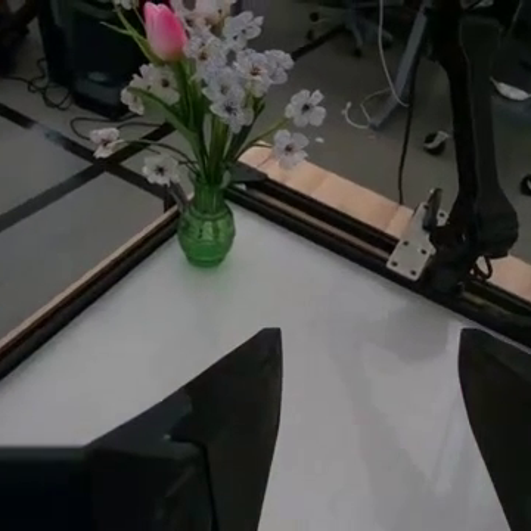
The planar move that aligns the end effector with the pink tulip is 142 mm to the left and 107 mm up.
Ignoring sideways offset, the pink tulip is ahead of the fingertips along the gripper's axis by 344 mm.
